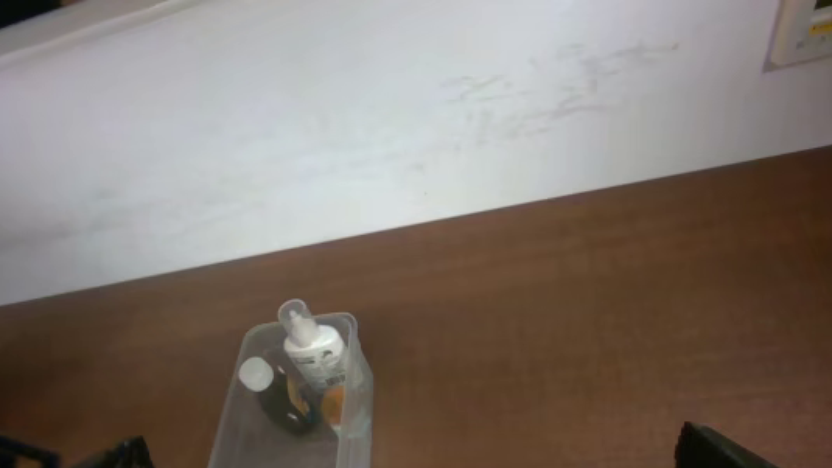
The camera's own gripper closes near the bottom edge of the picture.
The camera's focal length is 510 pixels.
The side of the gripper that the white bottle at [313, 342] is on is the left.
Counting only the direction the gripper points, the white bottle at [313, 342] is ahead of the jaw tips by 37.8 centimeters.
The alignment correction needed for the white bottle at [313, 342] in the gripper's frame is 8.6 centimeters left and 20.8 centimeters down.
